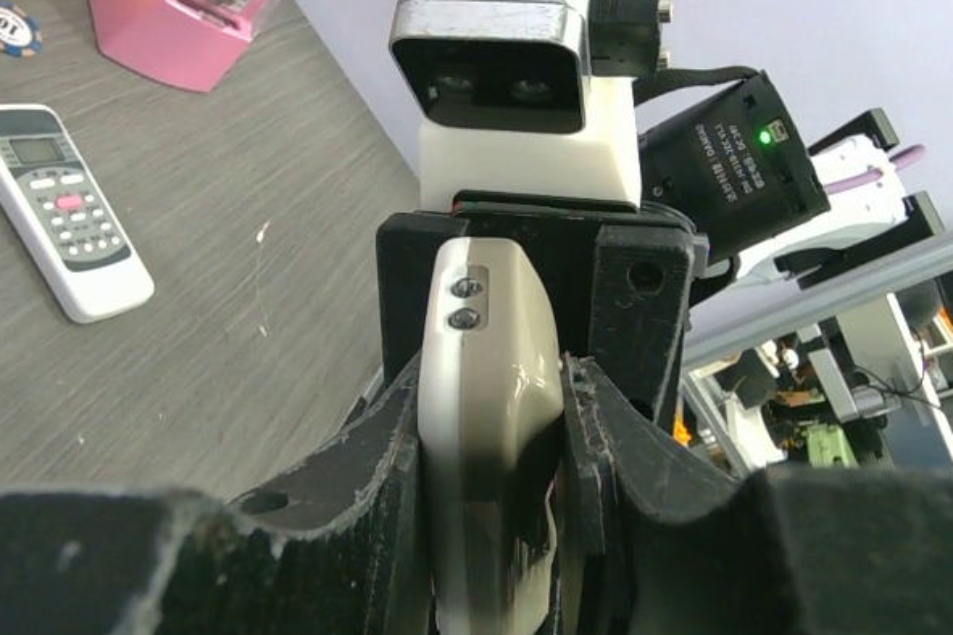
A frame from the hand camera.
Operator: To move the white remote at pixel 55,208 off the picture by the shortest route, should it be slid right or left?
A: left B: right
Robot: A
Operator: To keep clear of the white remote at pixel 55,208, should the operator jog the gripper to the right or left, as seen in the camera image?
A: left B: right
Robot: B
